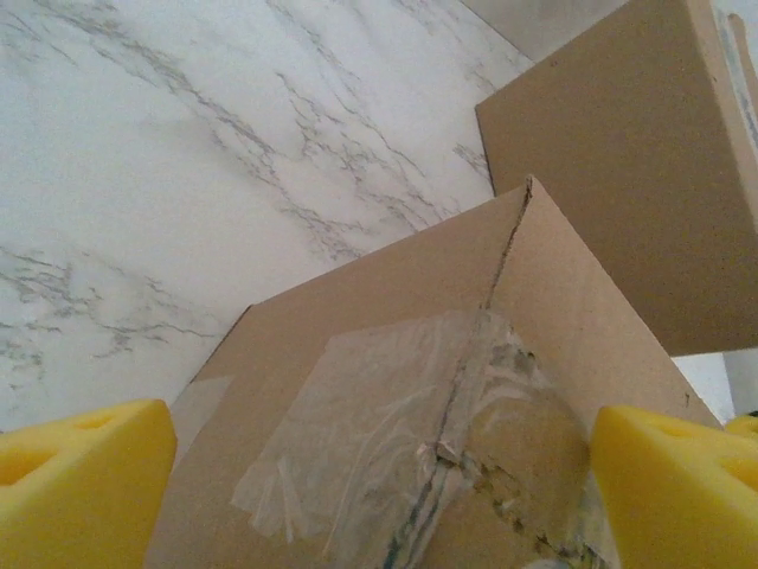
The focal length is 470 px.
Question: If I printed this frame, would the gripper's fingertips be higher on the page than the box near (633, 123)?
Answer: no

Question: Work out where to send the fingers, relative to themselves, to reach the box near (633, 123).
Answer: 160 mm right; 15 mm up; 244 mm forward

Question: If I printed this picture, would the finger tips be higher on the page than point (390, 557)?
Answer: yes

